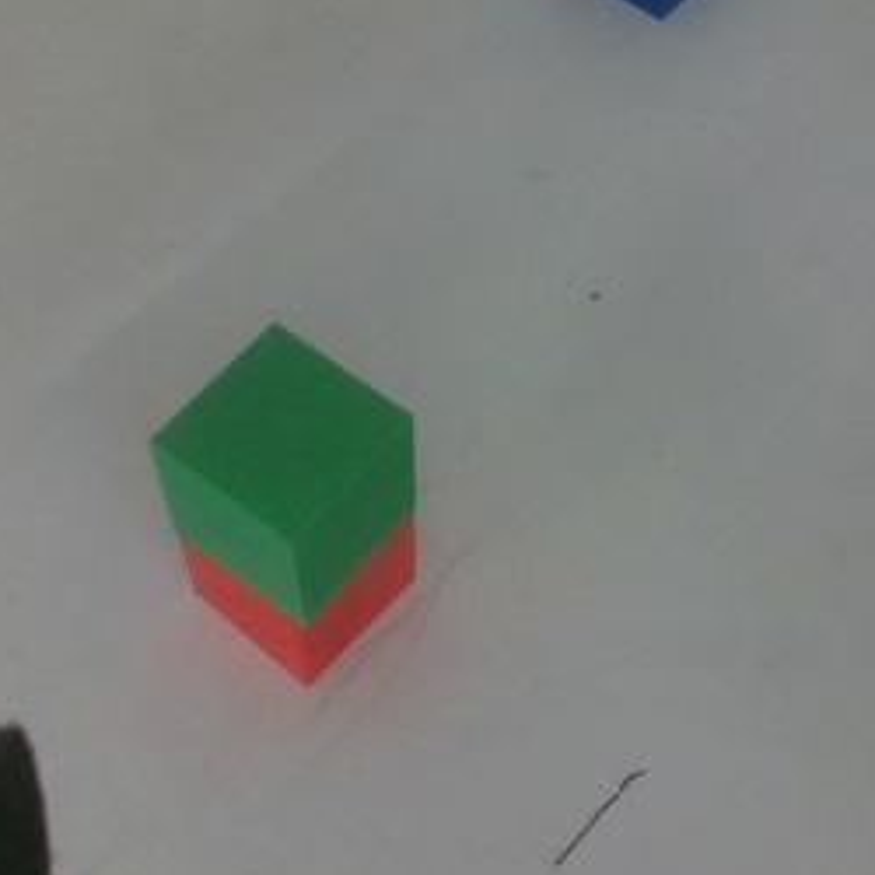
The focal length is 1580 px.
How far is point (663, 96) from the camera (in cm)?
63.2
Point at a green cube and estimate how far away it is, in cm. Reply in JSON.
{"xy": [285, 449], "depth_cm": 41.8}
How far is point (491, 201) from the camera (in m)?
0.606
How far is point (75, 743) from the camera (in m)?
0.491
